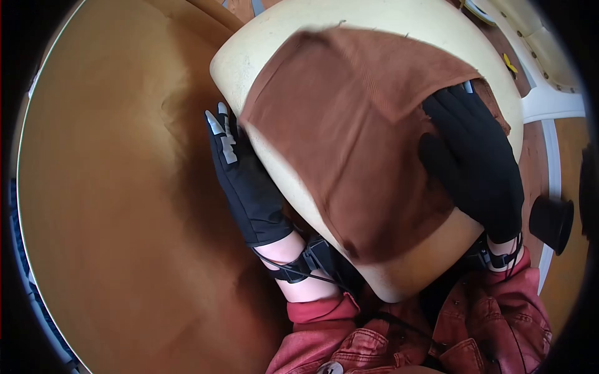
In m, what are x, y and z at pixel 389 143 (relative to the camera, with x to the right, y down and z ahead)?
(0.091, -0.049, 0.182)

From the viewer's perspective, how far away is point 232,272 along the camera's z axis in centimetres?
26.3

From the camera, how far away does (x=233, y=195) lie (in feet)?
0.711

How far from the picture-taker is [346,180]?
0.663 ft

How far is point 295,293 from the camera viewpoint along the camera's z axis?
0.891ft

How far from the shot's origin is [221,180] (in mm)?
209

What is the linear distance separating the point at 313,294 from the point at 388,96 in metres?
0.294

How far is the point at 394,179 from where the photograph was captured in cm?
18.2

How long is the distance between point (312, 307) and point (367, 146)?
9.77 inches

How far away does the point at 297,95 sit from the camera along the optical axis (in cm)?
19.8

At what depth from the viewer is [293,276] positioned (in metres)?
0.259

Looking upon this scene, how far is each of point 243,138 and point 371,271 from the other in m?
0.261

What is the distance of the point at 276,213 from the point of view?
9.76 inches

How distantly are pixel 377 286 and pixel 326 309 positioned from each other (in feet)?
0.294

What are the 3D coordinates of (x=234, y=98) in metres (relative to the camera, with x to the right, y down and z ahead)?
(-0.100, -0.133, 0.244)

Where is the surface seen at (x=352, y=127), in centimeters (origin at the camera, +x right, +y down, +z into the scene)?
(4.8, -6.0, 17.4)

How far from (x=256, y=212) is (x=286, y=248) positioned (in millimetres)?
71

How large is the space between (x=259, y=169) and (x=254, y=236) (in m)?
0.090
